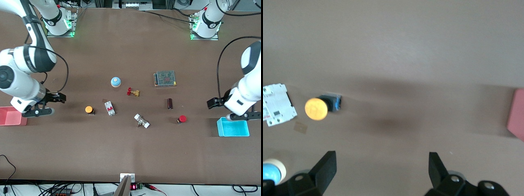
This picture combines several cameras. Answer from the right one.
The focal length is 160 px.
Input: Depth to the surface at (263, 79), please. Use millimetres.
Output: 340 millimetres
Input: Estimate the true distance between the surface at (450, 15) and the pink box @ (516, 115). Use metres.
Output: 0.249 metres
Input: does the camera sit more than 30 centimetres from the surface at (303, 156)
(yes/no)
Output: Yes
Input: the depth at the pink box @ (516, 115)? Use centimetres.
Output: 33.2 centimetres
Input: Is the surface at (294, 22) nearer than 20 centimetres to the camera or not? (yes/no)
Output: No
